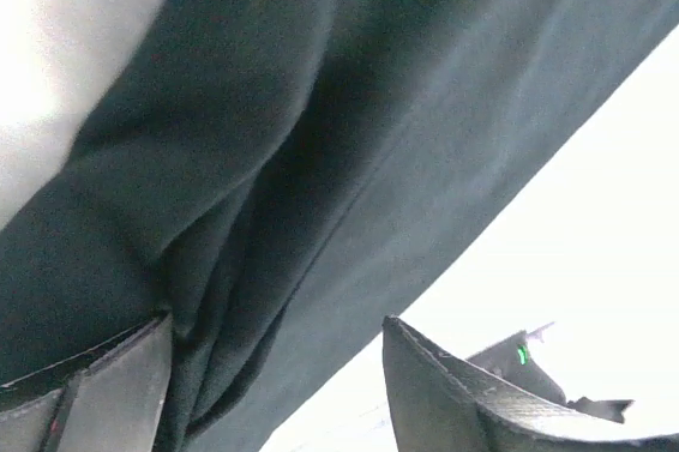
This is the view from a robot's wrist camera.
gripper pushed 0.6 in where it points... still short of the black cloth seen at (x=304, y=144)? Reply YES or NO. YES.
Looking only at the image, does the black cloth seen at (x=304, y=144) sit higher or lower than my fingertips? Higher.
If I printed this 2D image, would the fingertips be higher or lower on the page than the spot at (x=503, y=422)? Higher.
